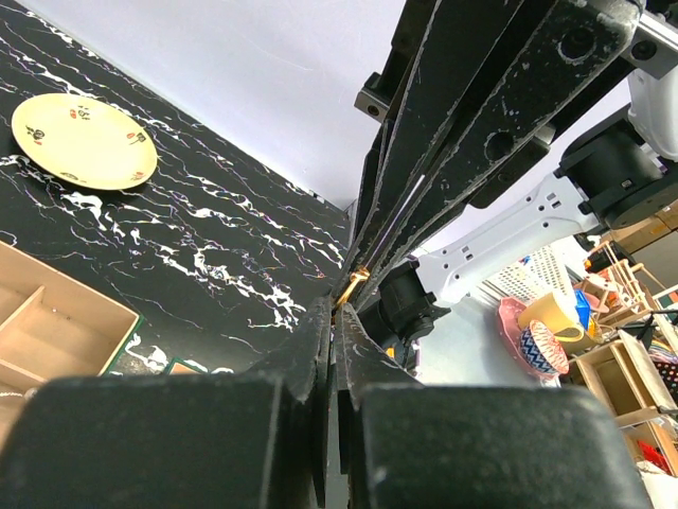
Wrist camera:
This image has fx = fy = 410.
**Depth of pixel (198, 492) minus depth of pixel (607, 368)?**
About -213.2 centimeters.

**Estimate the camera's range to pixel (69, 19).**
About 60.8 centimeters.

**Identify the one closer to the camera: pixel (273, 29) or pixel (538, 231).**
Pixel (538, 231).

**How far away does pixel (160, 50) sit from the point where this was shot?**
About 64.6 centimeters.

